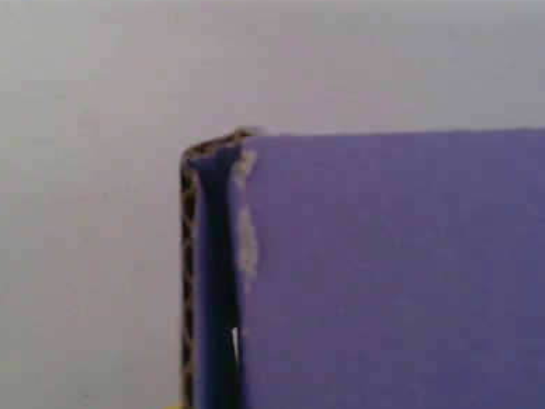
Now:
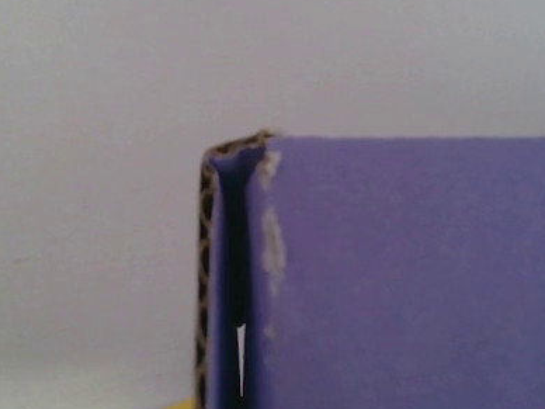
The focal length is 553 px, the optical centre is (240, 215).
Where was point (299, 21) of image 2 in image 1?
[460, 120]
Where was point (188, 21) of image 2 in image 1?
[325, 111]
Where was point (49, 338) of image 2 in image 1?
out of view
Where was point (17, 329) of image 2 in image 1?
out of view
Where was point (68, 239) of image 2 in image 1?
[149, 375]
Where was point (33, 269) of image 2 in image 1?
out of view
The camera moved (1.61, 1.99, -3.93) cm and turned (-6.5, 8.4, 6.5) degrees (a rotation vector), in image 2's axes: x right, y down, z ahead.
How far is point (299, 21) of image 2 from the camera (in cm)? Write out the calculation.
In image 1: (460, 120)
Lens distortion: small
Without the rotation = (460, 120) rotated by (6.5, -8.4, -6.5) degrees = (360, 40)
Shift in x = 360 - 299 = 61 px
Pixels from centre = 360 - 240 = 120 px
Depth = (focal length * move right - pixels from centre * move ahead) / shift = (553 * 1.61 - 120 * (-3.93)) / 61 = (890.33 - (-471.6)) / 61 = 1361.93 / 61 = 22.3 cm
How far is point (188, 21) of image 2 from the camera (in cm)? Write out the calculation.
In image 1: (325, 111)
Lens distortion: small
Without the rotation = (325, 111) rotated by (6.5, -8.4, -6.5) degrees = (229, 41)
Shift in x = 229 - 188 = 41 px
Pixels from centre = 229 - 240 = -11 px
Depth = (focal length * move right - pixels from centre * move ahead) / shift = (553 * 1.61 - (-11) * (-3.93)) / 41 = (890.33 - 43.23) / 41 = 847.1 / 41 = 20.7 cm
